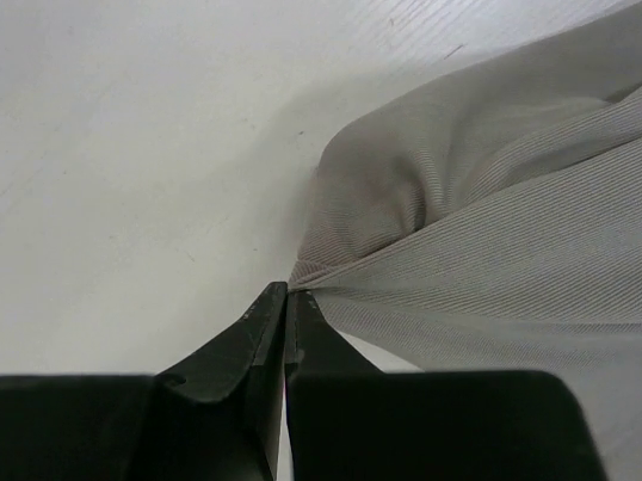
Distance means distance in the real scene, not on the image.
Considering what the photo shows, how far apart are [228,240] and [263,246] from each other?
0.019 m

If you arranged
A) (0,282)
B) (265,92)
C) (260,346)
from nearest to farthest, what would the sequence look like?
1. (260,346)
2. (265,92)
3. (0,282)

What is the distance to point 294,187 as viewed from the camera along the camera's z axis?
9.08 inches

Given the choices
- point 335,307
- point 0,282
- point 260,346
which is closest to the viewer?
point 260,346

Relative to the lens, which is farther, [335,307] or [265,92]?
[265,92]

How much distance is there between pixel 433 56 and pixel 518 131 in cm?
4.9

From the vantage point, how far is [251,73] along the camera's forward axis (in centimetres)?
21.7

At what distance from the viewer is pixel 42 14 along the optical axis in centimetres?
21.9

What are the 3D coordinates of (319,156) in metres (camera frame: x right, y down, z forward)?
(-0.001, -0.040, 0.225)

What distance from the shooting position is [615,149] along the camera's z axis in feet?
0.630

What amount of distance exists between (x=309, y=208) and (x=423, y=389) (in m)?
0.202

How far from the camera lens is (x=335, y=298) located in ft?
0.613

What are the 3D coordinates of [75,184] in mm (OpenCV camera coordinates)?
(-132, -30, 243)

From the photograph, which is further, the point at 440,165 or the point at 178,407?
the point at 440,165

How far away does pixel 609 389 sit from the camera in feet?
0.758

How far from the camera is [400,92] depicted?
0.697ft

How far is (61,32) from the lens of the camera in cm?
22.1

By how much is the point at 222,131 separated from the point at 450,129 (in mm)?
107

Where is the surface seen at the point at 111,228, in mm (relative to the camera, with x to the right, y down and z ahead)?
(-114, -7, 248)

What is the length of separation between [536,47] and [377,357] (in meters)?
0.164

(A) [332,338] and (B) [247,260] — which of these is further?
(B) [247,260]

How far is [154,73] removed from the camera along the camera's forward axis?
222 mm

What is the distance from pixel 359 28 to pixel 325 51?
0.059 feet
